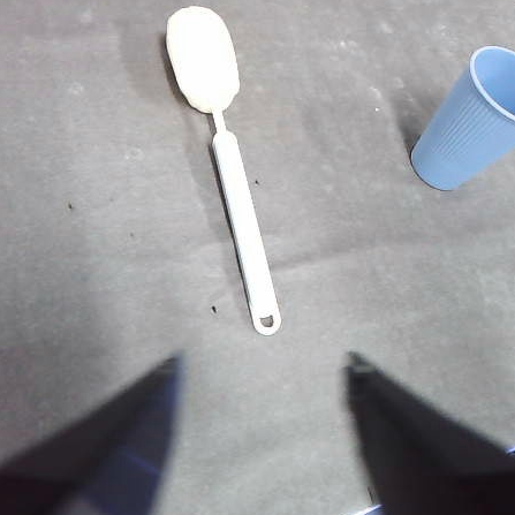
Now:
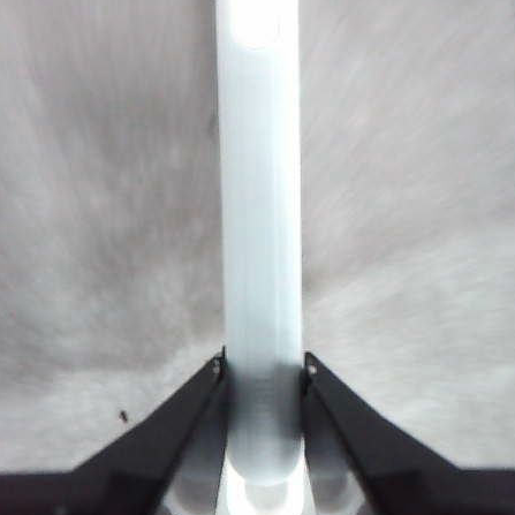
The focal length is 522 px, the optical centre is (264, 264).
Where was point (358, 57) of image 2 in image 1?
[326, 162]
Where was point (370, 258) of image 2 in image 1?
[336, 251]
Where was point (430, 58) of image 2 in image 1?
[360, 166]
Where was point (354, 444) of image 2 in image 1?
on the gripper
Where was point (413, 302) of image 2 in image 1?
[359, 274]
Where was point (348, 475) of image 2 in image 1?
on the gripper
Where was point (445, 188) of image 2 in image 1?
[371, 224]
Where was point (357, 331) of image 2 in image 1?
[332, 284]
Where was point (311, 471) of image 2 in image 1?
on the gripper
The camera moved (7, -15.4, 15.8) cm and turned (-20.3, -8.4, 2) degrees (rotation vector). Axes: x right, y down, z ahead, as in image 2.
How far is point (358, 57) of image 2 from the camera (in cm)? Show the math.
In image 1: (326, 162)
Lens distortion: small
Without the rotation = (326, 162) rotated by (20.3, 8.4, -2) degrees = (414, -66)
Parallax in y = -66 - 57 = -123 px
Pixels from centre = -66 - 264 = -330 px
Depth = (focal length × move down - pixels from centre × move ahead) / parallax = (522 × (-15.4) - (-330) × 15.8) / (-123) = (-8038.8 - (-5214)) / (-123) = -2824.8 / (-123) = 23.0 cm
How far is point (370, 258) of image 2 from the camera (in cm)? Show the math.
In image 1: (336, 251)
Lens distortion: small
Without the rotation = (336, 251) rotated by (20.3, 8.4, -2) degrees = (422, 47)
Parallax in y = 47 - 258 = -211 px
Pixels from centre = 47 - 264 = -217 px
Depth = (focal length × move down - pixels from centre × move ahead) / parallax = (522 × (-15.4) - (-217) × 15.8) / (-211) = (-8038.8 - (-3428.6)) / (-211) = -4610.2 / (-211) = 21.8 cm
